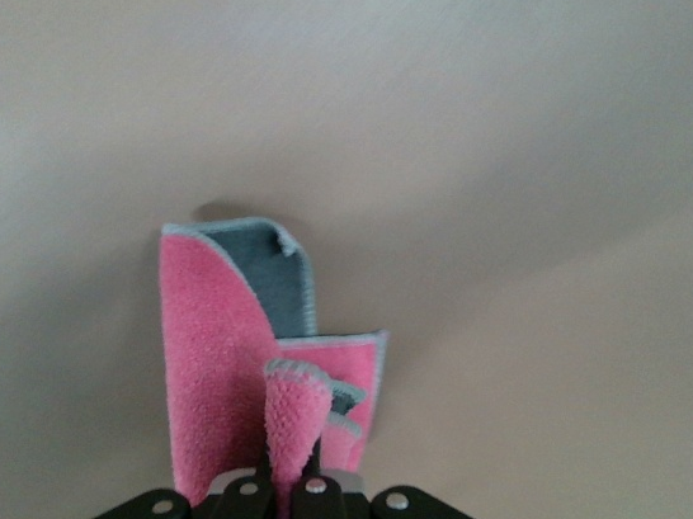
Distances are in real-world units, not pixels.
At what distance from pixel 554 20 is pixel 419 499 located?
198 mm

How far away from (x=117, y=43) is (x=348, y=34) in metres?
0.090

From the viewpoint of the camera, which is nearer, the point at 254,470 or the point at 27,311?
the point at 254,470

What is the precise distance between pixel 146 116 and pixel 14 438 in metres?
0.171

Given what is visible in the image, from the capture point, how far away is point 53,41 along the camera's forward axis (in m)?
0.182

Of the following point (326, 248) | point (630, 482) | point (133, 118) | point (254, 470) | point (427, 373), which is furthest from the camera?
point (630, 482)

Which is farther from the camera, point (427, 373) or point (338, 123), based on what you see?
point (427, 373)

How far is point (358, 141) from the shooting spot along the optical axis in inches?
8.37

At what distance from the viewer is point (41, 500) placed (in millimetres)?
244

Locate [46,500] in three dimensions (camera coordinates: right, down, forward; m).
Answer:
(-0.156, 0.125, 0.245)

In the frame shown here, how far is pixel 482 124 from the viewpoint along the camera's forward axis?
0.219 meters

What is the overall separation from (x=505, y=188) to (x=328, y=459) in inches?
5.63

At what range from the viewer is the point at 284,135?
207 mm

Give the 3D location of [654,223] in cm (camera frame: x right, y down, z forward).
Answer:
(15.3, -1.8, 24.8)

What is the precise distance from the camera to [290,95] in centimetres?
20.2

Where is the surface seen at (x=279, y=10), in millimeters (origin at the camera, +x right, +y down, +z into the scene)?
(-26, -98, 192)

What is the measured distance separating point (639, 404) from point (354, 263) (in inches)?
7.49

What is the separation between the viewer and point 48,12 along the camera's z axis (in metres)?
0.179

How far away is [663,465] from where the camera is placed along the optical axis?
0.992ft

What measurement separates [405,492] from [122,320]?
6.39 inches

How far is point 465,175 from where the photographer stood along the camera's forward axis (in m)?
0.225

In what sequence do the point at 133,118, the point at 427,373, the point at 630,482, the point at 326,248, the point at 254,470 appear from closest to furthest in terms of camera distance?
the point at 254,470 → the point at 133,118 → the point at 326,248 → the point at 427,373 → the point at 630,482
